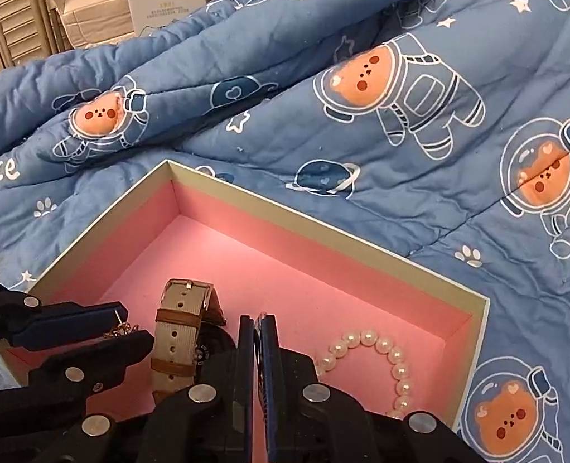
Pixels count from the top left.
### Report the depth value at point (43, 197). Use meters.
0.224 m

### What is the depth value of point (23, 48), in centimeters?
89.4 cm

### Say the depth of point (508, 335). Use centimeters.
18.0 cm

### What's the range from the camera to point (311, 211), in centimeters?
23.9 cm

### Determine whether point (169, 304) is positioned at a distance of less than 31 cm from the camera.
yes

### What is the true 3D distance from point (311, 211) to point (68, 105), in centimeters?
22.1 cm

